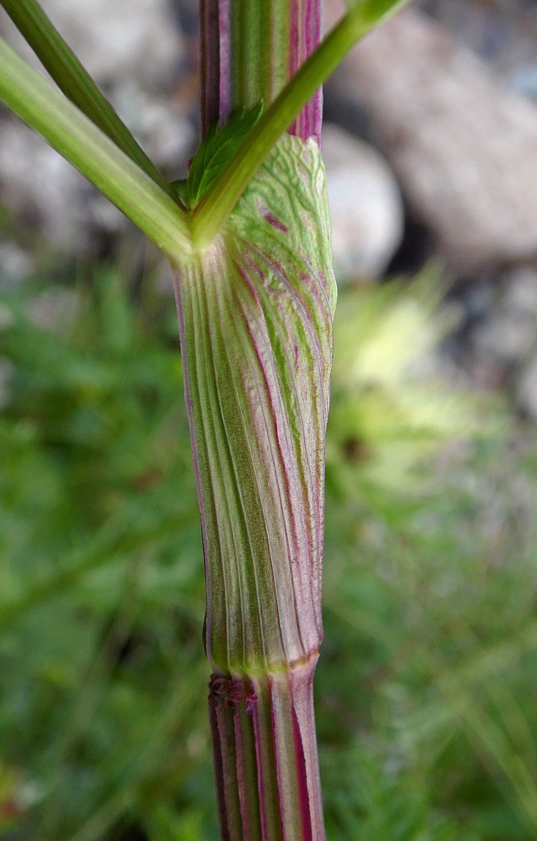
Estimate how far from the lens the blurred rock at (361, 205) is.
Around 803 mm.

